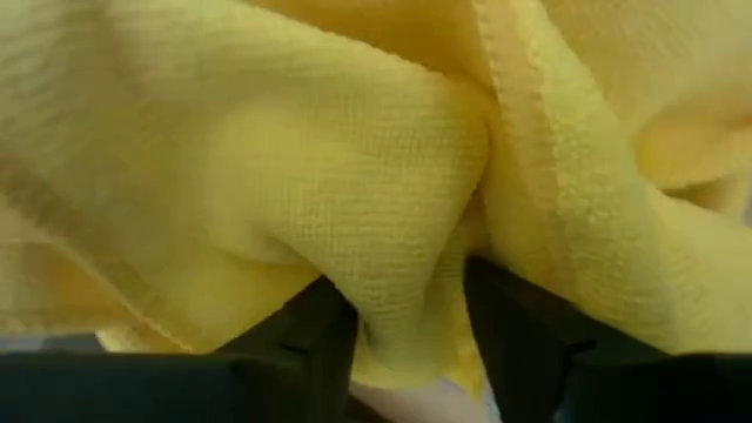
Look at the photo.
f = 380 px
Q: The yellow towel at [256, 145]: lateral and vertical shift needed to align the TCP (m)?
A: I'd say 0.036 metres to the left and 0.042 metres up.
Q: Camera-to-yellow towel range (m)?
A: About 0.080 metres.
